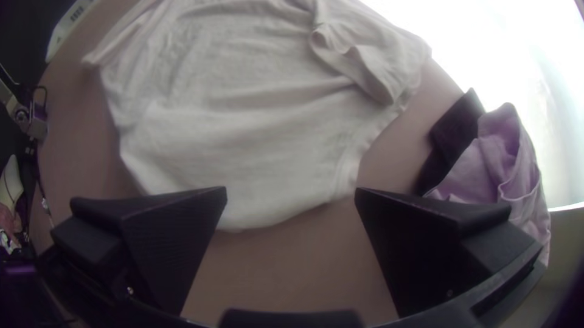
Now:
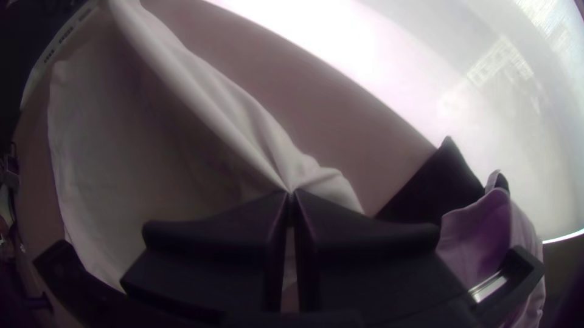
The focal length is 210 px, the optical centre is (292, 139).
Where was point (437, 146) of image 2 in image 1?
[464, 92]
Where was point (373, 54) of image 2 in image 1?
[422, 27]
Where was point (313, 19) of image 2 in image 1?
out of view
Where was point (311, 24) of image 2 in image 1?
out of view
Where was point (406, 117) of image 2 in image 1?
[445, 71]
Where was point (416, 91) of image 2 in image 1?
[450, 56]
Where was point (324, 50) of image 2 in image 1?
[392, 18]
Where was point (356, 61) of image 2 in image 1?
[412, 29]
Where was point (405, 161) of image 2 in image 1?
[447, 98]
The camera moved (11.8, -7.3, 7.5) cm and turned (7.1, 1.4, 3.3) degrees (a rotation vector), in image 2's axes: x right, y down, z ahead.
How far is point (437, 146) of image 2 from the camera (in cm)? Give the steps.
Match in image 1: (464, 92)
Lens distortion: too large to triangulate
Estimated depth ≈ 21.5 cm
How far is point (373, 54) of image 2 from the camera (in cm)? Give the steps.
Match in image 1: (422, 27)
Lens distortion: too large to triangulate
Estimated depth ≈ 26.2 cm
